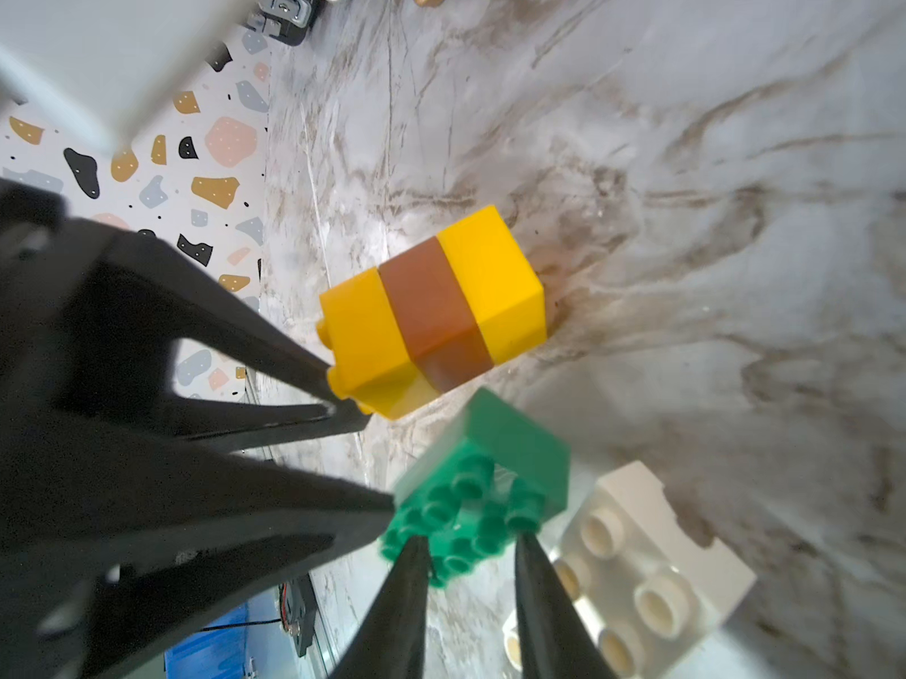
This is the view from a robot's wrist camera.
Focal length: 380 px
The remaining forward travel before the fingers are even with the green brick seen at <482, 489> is 0.6 cm.
